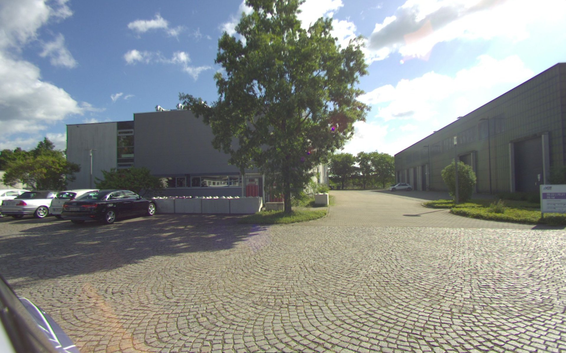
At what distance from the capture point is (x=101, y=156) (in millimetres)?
30201

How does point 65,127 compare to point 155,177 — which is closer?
point 155,177

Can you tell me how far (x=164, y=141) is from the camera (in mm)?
28818

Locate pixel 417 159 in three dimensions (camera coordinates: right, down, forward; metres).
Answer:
(29.56, -3.21, 62.55)

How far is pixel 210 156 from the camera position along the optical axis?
27.8m

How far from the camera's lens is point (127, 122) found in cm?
2978

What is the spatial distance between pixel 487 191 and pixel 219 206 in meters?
32.7

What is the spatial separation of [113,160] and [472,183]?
103 ft

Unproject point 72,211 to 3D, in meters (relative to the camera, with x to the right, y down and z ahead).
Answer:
(-8.46, 1.42, 12.04)

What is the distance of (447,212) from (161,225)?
44.6 feet

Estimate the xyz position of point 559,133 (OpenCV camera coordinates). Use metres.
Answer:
(21.71, -3.13, 22.69)

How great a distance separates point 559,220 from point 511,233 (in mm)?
2996

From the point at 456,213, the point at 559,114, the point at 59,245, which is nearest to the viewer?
the point at 59,245

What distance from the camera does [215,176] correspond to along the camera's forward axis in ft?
90.9

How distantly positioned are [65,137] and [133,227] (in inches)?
1029

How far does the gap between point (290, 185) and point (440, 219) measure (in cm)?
667

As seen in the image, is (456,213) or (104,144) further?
(104,144)

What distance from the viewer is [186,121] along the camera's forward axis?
93.3 ft

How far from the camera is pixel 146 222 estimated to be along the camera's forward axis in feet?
42.6

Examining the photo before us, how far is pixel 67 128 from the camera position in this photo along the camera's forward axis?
31.0 metres

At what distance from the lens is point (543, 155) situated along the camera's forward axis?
23.7 m

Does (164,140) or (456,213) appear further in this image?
(164,140)

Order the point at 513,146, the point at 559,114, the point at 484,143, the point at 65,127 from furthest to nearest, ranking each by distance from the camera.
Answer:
the point at 484,143
the point at 65,127
the point at 513,146
the point at 559,114
